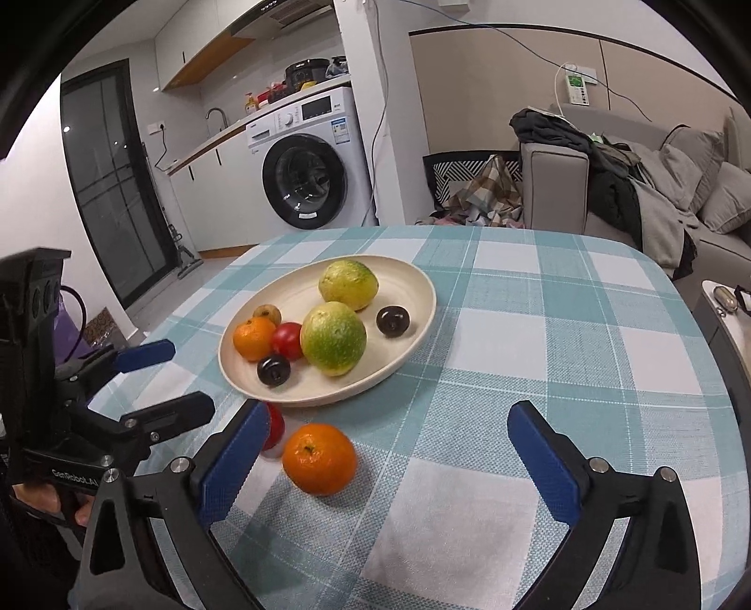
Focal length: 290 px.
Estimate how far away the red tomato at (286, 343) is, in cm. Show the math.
Real size ~ 2.9 cm
Opposite edges: (286, 322), (287, 359)
Apparent size = sqrt((287 - 286)**2 + (359 - 322)**2) = 37 px
Depth = focal length * real size / apparent size = 290 * 2.9 / 37 = 22.7 cm
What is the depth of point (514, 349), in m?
0.20
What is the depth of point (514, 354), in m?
0.20
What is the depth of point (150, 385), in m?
0.24
